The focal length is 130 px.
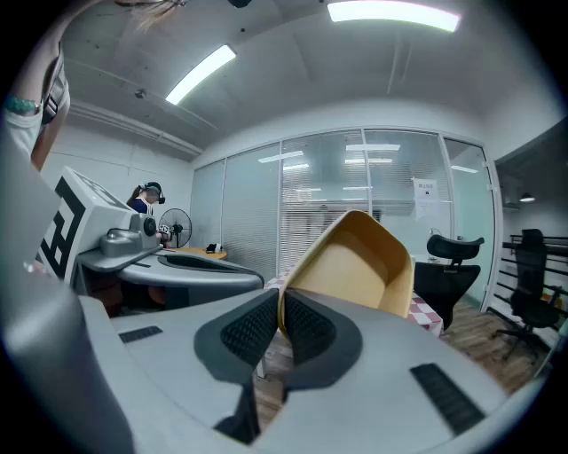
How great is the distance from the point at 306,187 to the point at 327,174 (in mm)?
291

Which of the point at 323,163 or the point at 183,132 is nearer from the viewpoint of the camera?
the point at 323,163

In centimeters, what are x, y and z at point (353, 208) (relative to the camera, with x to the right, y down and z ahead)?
(76.2, -17.5, 136.6)

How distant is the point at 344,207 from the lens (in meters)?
1.407

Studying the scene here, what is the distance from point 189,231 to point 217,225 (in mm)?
999

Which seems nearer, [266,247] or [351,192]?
[351,192]

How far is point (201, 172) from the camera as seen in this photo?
8.157 ft

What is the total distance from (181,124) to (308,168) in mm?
3057

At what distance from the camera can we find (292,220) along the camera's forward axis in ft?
5.434

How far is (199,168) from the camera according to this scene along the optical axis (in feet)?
8.278

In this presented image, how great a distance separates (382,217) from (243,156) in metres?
2.155

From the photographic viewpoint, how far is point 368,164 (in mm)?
1285

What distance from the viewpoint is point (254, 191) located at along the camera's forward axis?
6.224 ft

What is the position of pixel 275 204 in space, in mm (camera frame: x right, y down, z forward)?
(-114, -270, 1750)

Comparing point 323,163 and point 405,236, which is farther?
point 323,163

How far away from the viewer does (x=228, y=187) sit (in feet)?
6.939

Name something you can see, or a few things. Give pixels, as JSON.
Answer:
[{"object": "container", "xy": [355, 262]}]

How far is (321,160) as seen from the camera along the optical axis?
151.2 cm
